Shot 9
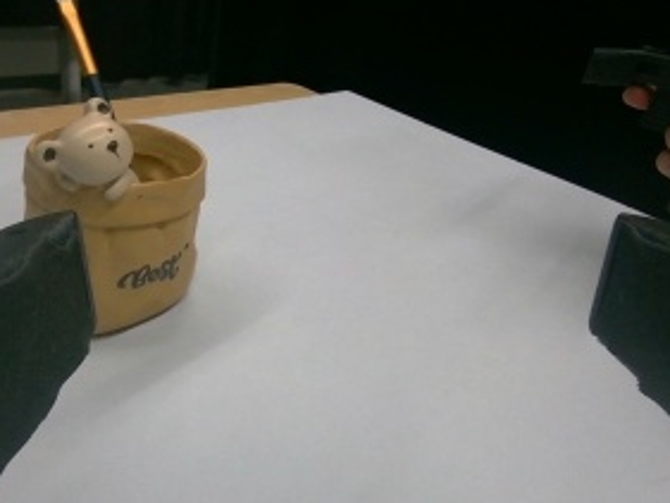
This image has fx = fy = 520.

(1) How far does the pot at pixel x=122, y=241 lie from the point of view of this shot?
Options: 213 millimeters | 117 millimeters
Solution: 213 millimeters
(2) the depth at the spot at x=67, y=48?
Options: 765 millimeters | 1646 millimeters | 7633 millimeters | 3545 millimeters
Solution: 1646 millimeters
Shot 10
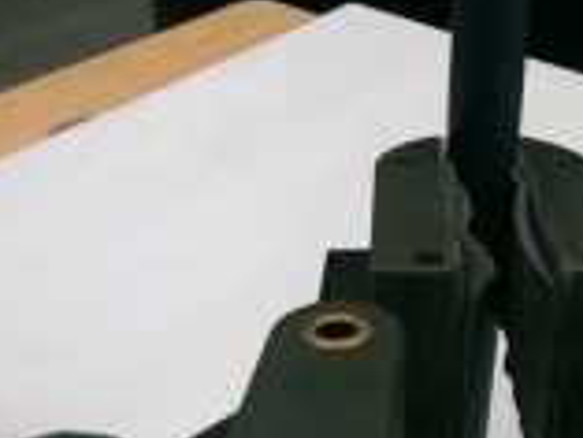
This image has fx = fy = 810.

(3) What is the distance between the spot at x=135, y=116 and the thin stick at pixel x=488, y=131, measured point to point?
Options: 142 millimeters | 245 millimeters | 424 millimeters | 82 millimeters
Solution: 424 millimeters
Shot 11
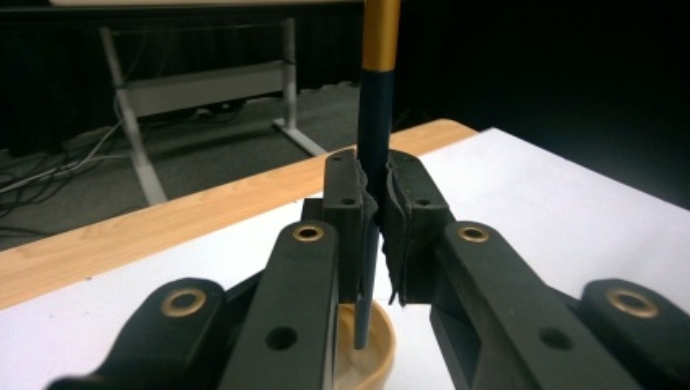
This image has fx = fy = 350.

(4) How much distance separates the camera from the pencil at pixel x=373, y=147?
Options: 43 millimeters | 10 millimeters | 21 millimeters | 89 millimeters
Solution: 89 millimeters
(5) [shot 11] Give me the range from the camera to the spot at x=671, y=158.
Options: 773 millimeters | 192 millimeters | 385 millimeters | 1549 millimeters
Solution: 773 millimeters
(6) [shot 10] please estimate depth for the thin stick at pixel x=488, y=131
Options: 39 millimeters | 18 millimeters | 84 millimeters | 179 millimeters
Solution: 84 millimeters
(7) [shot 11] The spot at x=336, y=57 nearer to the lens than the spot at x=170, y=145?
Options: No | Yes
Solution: No
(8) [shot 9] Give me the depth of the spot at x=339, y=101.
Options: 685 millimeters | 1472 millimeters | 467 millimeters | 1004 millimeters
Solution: 685 millimeters
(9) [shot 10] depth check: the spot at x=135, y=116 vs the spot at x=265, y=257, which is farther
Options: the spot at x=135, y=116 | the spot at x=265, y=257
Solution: the spot at x=135, y=116
